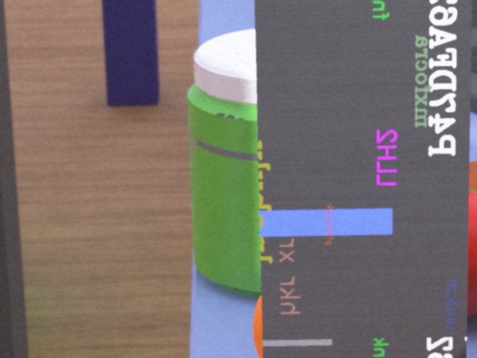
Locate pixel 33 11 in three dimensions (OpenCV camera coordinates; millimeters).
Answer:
(-502, -411, 4746)

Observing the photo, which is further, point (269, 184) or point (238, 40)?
point (238, 40)

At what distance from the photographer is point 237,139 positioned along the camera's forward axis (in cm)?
86.1

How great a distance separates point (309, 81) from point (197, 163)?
240mm

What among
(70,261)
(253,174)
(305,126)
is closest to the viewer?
(305,126)

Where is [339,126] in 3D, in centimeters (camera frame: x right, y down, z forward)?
(3.4, -1.8, 65.7)

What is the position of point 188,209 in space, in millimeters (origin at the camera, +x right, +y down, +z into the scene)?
(-88, 55, 3441)

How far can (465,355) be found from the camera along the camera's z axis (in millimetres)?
686

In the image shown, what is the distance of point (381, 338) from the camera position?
684 mm

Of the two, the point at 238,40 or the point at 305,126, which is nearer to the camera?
the point at 305,126

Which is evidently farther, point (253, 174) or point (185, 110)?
point (185, 110)

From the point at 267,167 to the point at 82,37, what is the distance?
388.4 centimetres

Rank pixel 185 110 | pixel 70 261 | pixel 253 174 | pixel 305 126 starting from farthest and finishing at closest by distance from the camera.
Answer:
pixel 185 110, pixel 70 261, pixel 253 174, pixel 305 126

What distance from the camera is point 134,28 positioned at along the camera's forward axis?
3954 millimetres

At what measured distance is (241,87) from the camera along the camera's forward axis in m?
0.85

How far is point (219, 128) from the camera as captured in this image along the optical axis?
34.05 inches

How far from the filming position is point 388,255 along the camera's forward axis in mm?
673

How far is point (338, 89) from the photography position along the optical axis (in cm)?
65.3

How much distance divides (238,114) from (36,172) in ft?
9.23

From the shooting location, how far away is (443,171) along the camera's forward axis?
66.2 centimetres

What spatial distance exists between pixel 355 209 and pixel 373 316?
0.04 meters

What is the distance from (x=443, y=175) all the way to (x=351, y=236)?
0.04 metres
